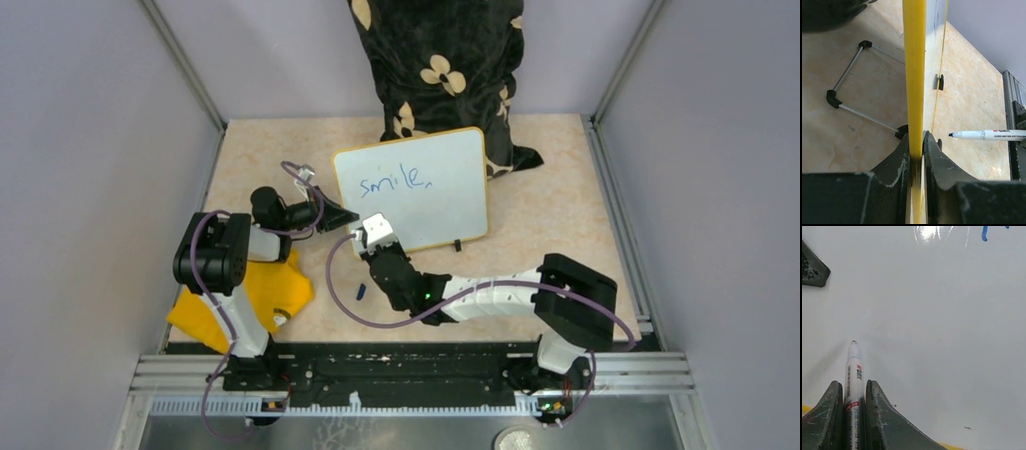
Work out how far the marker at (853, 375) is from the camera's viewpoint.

approximately 15.5cm

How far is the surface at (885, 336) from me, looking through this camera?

approximately 23.2cm

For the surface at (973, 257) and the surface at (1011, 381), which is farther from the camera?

the surface at (1011, 381)

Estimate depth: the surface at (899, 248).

approximately 20.7cm

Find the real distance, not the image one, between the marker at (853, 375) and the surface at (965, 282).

approximately 10.6cm

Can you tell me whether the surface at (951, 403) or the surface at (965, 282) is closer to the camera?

the surface at (965, 282)

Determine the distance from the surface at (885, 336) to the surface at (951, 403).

approximately 7.8cm

